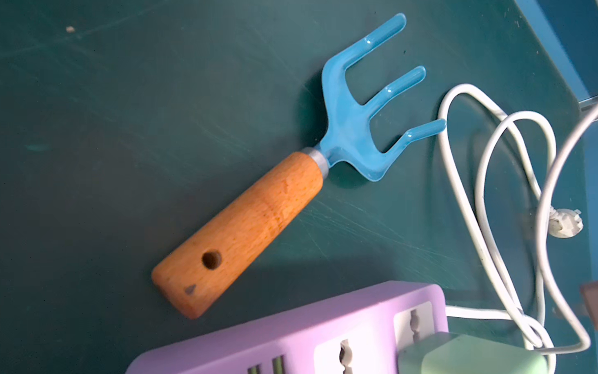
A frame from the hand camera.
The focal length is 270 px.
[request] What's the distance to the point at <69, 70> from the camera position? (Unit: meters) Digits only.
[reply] 0.098
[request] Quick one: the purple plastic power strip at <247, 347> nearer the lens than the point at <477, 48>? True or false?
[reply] true
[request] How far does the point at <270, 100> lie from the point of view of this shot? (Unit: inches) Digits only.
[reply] 5.6
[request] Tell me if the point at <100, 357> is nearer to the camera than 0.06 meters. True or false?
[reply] false
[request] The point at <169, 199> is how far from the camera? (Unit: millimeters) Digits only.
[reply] 107
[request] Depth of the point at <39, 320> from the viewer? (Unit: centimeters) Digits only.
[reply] 7.9
